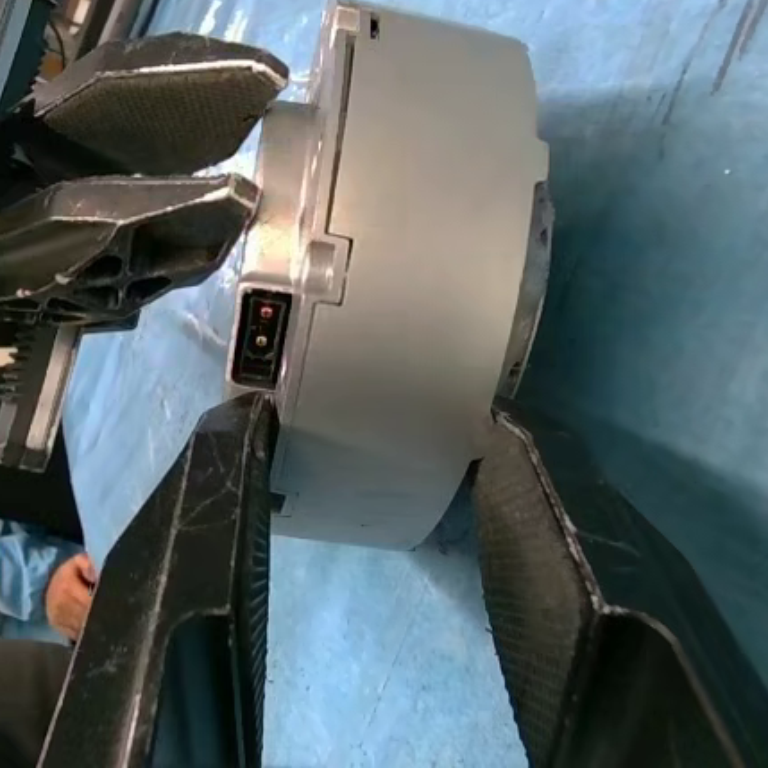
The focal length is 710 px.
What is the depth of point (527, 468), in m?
0.076
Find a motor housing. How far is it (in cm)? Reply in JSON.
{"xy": [409, 269], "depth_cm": 8.5}
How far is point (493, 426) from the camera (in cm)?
8.7
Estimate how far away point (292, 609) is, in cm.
15.2
